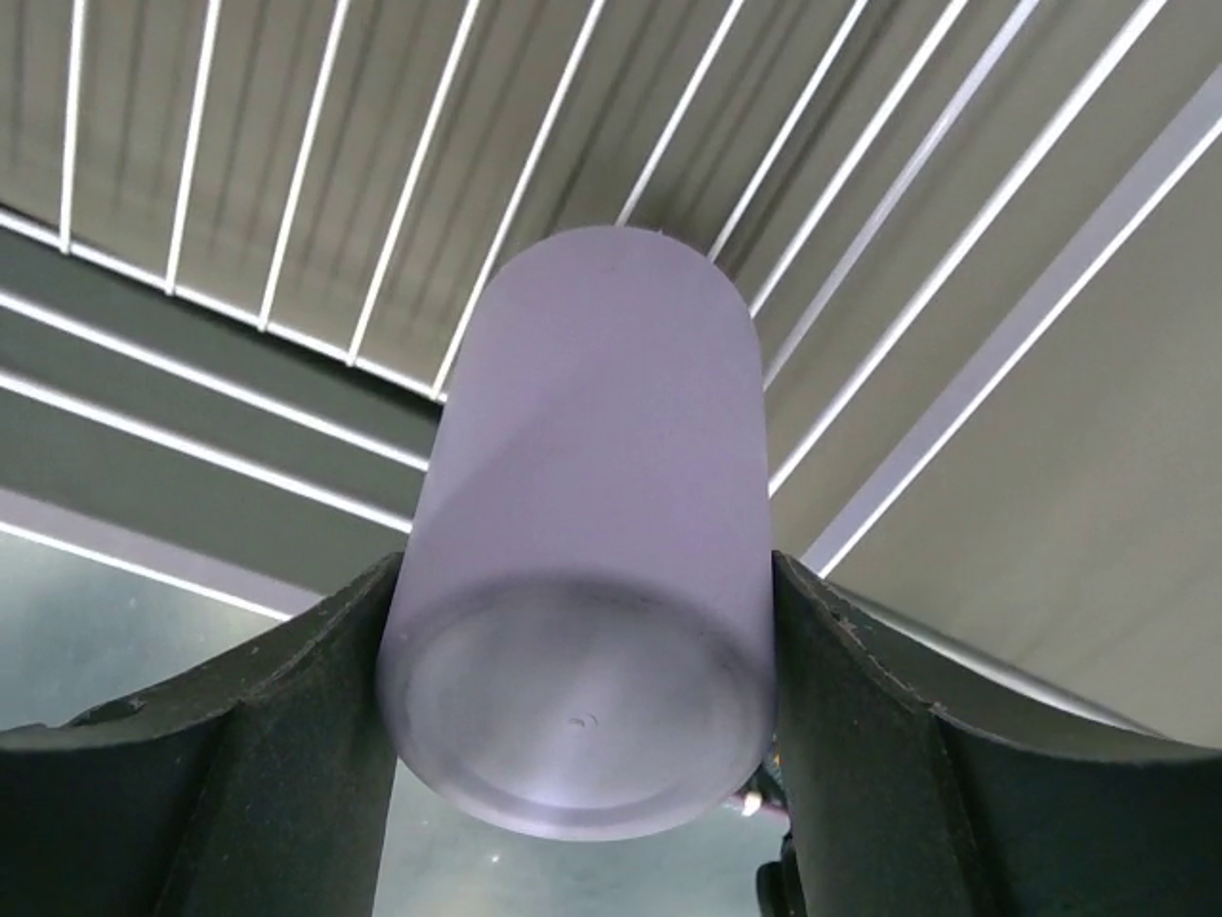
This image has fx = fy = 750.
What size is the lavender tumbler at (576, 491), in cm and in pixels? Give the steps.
True size: about 12.9 cm
Opposite edges: (576, 232), (576, 839)
Size in pixels = 839 - 232 = 607 px
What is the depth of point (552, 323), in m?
0.147
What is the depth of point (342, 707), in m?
0.098
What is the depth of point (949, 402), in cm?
28.2
